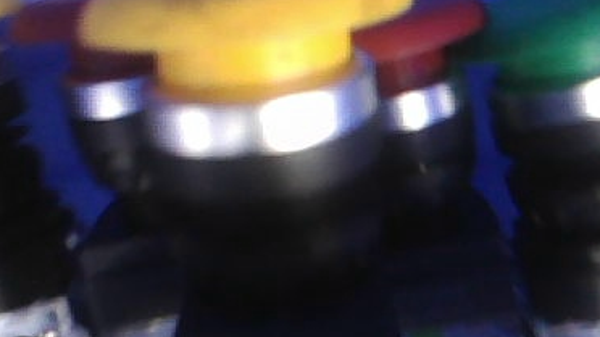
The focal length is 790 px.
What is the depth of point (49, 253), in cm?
13.1
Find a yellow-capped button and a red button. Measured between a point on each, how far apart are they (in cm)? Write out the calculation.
Yellow-capped button: pixel (255, 28), depth ≈ 8.0 cm
Red button: pixel (47, 20), depth ≈ 11.8 cm
Gap across the image ≈ 3.6 cm
Depth gap = 11.8 - 8.0 = 3.8 cm
Straight-line distance = √(gap across the image² + depth gap²) = √(3.6² + 3.8²) = 5.2 cm
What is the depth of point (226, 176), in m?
0.088
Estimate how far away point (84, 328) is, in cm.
13.3
